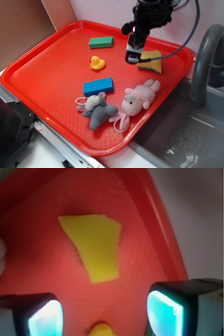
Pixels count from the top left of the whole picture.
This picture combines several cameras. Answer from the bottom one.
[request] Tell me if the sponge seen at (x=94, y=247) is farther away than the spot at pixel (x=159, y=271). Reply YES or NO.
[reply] NO
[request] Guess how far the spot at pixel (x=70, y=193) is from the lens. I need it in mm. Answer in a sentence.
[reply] From where the picture was taken, the spot at pixel (x=70, y=193) is about 103 mm away.
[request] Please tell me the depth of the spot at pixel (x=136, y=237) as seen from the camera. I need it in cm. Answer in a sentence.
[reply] The camera sees the spot at pixel (x=136, y=237) at a depth of 13.3 cm.
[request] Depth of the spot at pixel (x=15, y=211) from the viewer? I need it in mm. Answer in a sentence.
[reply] From the lens, the spot at pixel (x=15, y=211) is about 97 mm away.
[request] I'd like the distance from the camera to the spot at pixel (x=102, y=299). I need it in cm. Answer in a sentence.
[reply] In camera coordinates, the spot at pixel (x=102, y=299) has a depth of 14.2 cm.
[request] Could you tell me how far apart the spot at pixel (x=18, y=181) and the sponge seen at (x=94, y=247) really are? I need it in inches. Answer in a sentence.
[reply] The straight-line distance between the spot at pixel (x=18, y=181) and the sponge seen at (x=94, y=247) is 3.5 in.
